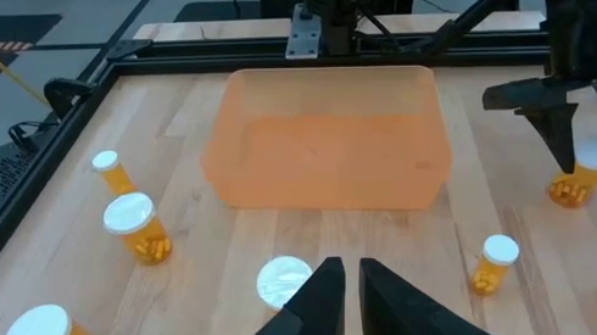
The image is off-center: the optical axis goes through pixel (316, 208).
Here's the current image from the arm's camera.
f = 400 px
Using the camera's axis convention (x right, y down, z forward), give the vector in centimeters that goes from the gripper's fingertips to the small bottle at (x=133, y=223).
(-17.4, -0.6, 24.3)
